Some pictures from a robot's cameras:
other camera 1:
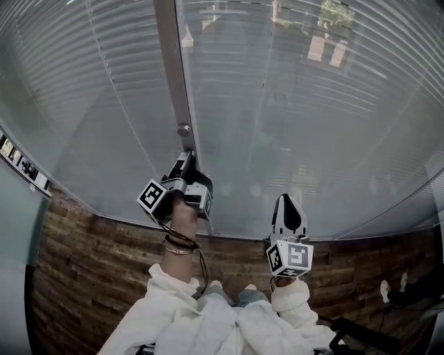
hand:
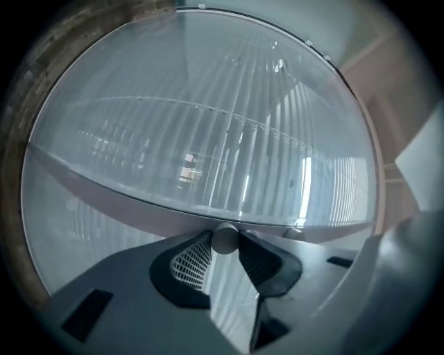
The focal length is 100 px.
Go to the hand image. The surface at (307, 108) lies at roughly 196 mm from the camera.
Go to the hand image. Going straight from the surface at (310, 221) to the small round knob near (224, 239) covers 174 mm.
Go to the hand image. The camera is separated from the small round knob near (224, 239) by 98 mm.
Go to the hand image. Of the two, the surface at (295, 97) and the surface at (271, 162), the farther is the surface at (295, 97).
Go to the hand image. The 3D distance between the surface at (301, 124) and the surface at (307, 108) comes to 83 mm.
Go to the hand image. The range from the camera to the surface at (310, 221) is 154 mm.
